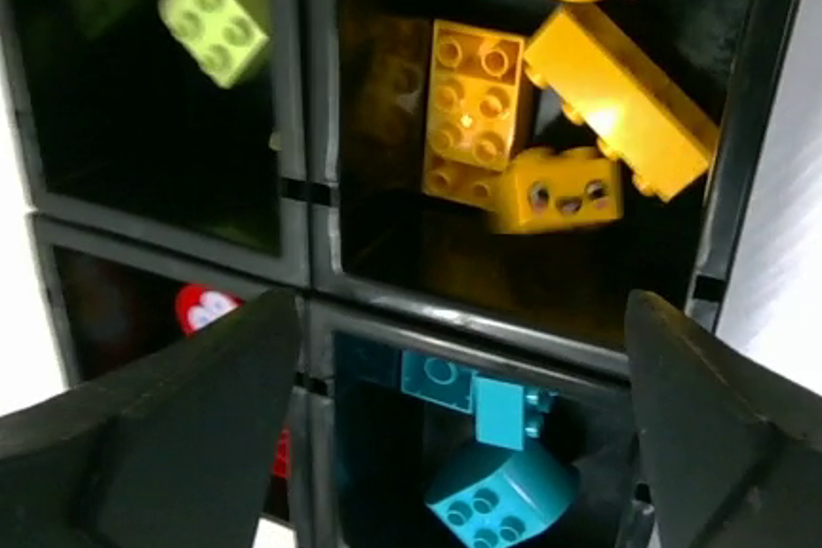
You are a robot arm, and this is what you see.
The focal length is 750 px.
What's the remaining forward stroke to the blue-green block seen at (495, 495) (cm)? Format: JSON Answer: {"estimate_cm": 2.3}
